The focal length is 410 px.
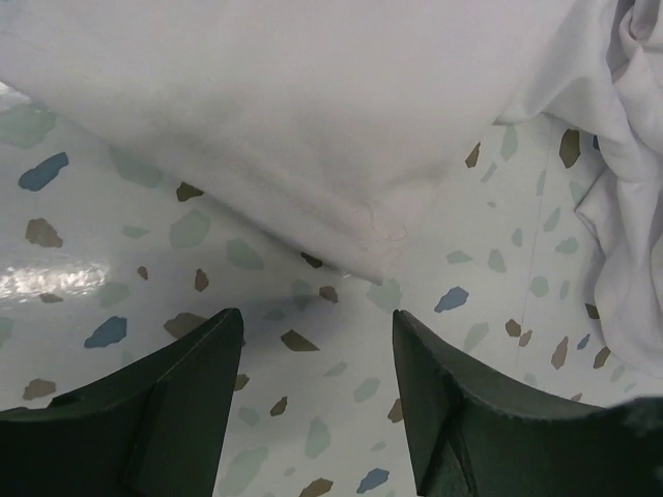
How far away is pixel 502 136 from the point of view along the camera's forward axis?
0.603ft

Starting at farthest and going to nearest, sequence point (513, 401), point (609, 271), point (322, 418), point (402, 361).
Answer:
point (609, 271), point (322, 418), point (402, 361), point (513, 401)

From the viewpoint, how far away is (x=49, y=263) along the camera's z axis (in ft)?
0.430

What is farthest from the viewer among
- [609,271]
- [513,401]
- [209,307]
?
[609,271]

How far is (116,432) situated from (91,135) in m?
0.101

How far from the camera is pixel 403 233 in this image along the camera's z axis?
0.548 ft

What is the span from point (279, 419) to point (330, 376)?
0.030m

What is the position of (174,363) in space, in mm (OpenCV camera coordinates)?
(-38, 26, 92)

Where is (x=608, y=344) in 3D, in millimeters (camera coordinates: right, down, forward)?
(172, 59, 253)

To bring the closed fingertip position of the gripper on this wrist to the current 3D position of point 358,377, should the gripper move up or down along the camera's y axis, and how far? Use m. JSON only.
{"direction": "down", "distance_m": 0.034}

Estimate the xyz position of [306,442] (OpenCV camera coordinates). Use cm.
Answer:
(-1.5, 8.9, 18.7)

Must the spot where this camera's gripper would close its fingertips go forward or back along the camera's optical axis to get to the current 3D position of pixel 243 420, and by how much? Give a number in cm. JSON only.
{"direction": "forward", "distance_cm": 2.4}

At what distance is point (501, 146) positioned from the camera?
0.185 meters

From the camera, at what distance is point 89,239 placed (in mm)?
134

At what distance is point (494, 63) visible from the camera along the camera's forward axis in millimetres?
144

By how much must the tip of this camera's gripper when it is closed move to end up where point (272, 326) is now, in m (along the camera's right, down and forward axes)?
(-0.019, 0.006, 0.018)

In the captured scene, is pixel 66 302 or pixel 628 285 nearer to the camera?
pixel 66 302

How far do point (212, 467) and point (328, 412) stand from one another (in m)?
0.082

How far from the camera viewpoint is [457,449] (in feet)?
0.239

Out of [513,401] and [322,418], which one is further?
[322,418]

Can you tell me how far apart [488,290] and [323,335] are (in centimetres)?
8.9

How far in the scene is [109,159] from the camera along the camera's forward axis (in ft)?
0.426

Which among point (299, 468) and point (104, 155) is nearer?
point (104, 155)

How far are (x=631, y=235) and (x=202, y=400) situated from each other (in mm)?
237

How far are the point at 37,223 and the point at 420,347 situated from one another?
0.124 meters

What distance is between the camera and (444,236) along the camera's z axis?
0.610 feet

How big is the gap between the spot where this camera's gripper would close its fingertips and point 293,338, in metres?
0.028
